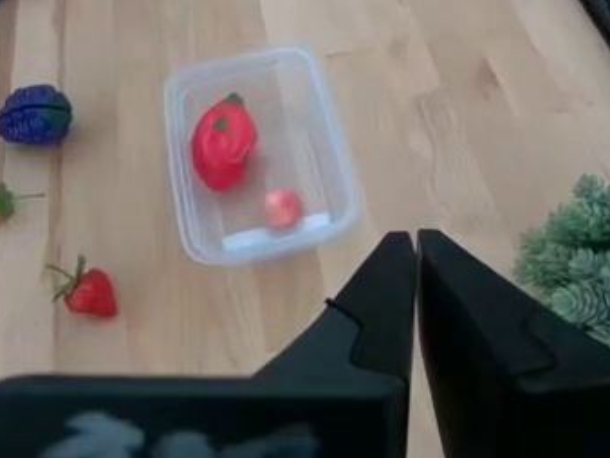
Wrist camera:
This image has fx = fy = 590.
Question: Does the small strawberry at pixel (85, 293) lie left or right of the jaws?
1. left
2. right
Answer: 1. left

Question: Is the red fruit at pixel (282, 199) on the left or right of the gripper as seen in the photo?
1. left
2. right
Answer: 1. left

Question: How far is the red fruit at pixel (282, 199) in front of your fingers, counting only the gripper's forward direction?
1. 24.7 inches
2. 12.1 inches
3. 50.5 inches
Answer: 2. 12.1 inches

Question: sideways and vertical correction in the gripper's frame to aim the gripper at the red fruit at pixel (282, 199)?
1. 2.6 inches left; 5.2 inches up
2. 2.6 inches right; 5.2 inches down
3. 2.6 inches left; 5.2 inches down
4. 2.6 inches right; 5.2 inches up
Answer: 3. 2.6 inches left; 5.2 inches down

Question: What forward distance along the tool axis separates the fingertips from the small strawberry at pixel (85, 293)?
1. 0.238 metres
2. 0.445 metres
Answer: 1. 0.238 metres

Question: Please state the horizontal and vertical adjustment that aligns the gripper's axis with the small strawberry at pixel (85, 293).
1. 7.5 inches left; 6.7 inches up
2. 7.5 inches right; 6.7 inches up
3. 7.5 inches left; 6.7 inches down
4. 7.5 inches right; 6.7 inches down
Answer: 3. 7.5 inches left; 6.7 inches down

